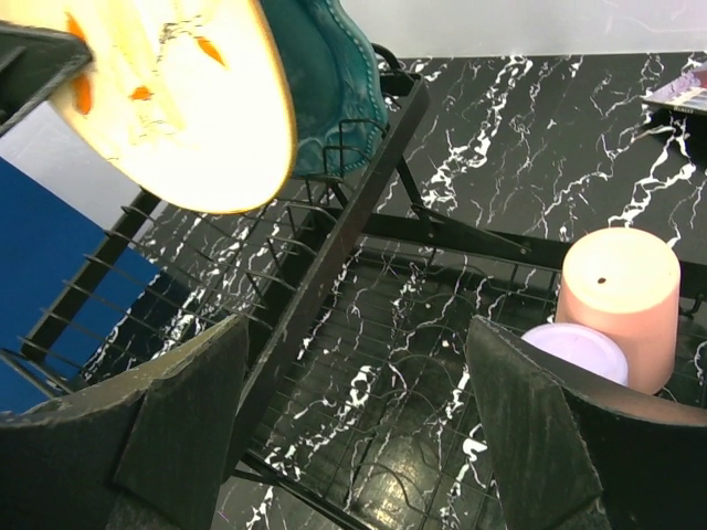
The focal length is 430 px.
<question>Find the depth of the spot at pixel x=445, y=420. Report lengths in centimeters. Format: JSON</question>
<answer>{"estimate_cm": 40.0}</answer>
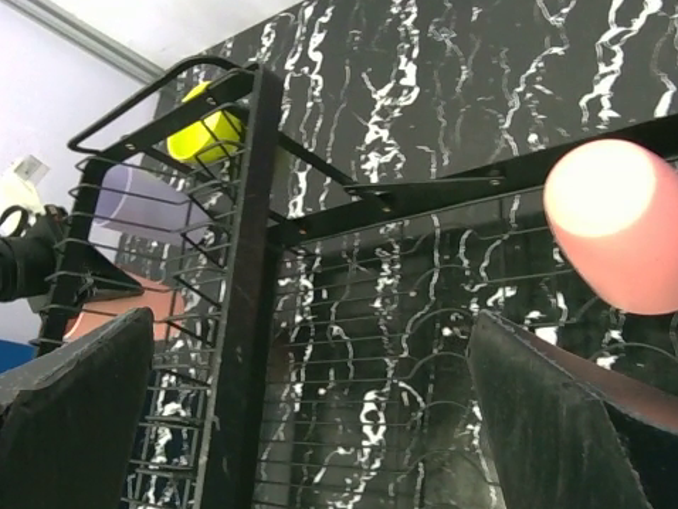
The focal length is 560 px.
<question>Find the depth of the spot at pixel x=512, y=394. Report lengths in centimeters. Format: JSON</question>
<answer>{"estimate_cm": 11.9}</answer>
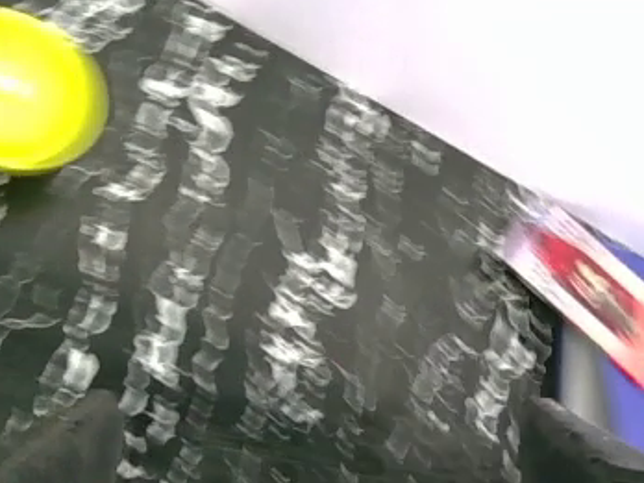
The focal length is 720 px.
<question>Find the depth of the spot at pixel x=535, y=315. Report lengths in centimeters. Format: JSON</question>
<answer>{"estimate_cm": 74.4}</answer>
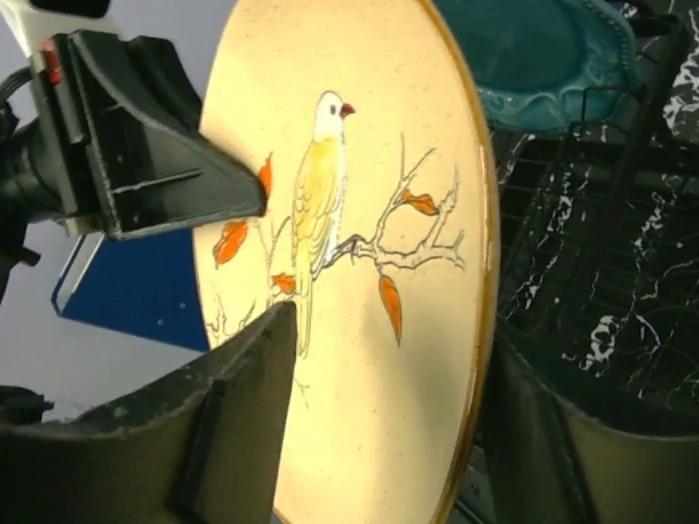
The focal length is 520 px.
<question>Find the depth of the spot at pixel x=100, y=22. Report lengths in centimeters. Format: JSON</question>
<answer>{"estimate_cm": 28.1}</answer>
